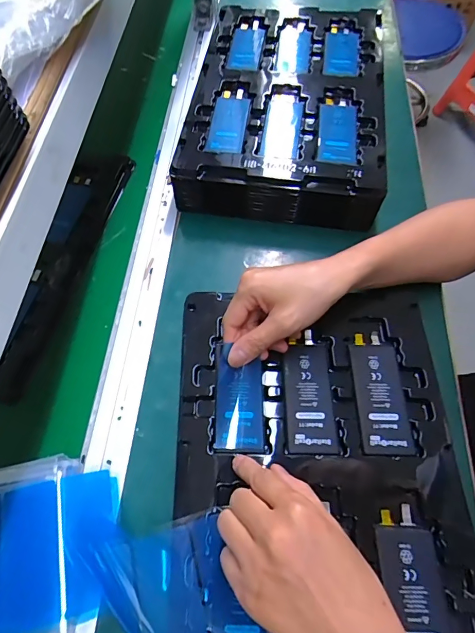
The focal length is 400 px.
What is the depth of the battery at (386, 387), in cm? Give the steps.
Endpoints: (361, 333), (379, 455)
True size ≈ 11.1 cm
Apparent size = √((379 − 361)² + (455 − 333)²) = 123 px
Distance = focal length × true size ÷ apparent size = 400 × 11.1 ÷ 123 = 36.1 cm
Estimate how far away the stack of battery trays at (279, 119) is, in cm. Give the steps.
Endpoints: (300, 7), (300, 224)
True size ≈ 29.1 cm
Apparent size = 224 − 7 = 217 px
Distance = focal length × true size ÷ apparent size = 400 × 29.1 ÷ 217 = 53.6 cm
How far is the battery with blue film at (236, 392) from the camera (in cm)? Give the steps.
Endpoints: (229, 344), (225, 453)
True size ≈ 9.9 cm
Apparent size = √((229 − 225)² + (453 − 344)²) = 109 px
Distance = focal length × true size ÷ apparent size = 400 × 9.9 ÷ 109 = 36.3 cm
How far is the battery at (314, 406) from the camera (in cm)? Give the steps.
Endpoints: (305, 345), (313, 455)
True size ≈ 10.0 cm
Apparent size = √((313 − 305)² + (455 − 345)²) = 110 px
Distance = focal length × true size ÷ apparent size = 400 × 10.0 ÷ 110 = 36.4 cm
